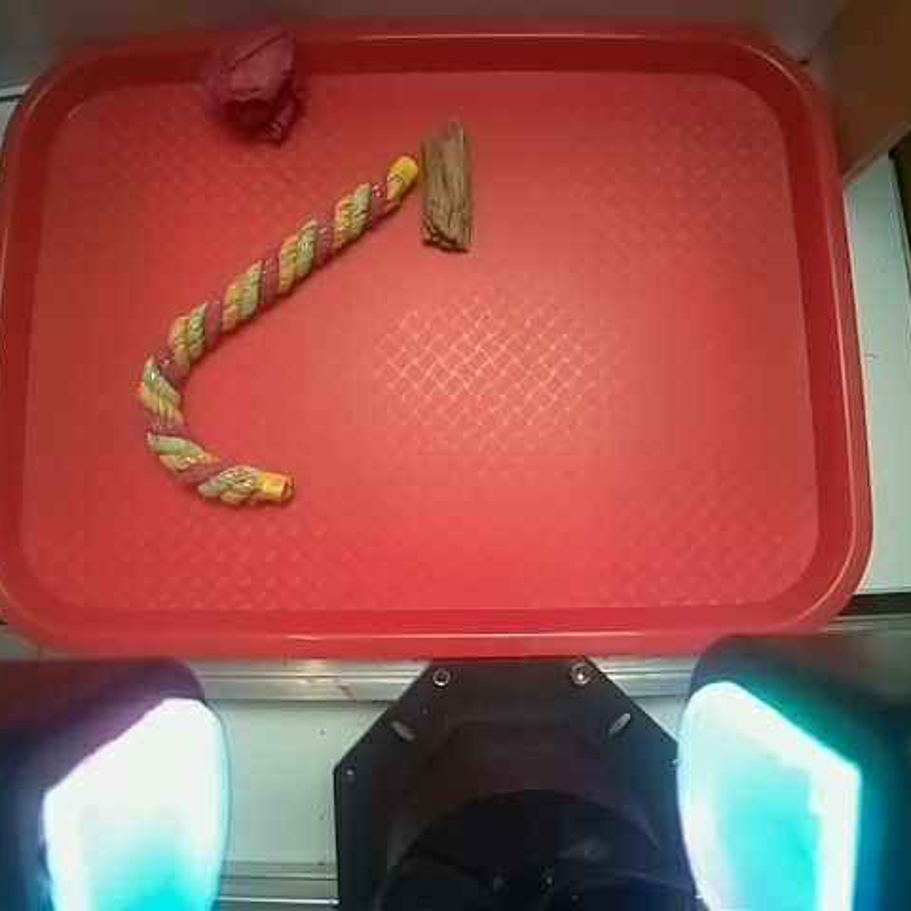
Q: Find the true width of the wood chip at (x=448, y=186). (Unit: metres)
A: 0.022 m.
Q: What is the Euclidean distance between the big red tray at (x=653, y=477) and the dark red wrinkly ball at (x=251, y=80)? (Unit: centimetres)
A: 25.9 cm.
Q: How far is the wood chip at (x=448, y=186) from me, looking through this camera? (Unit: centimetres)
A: 28.7 cm.
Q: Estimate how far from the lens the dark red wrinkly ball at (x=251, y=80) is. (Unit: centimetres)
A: 27.7 cm.
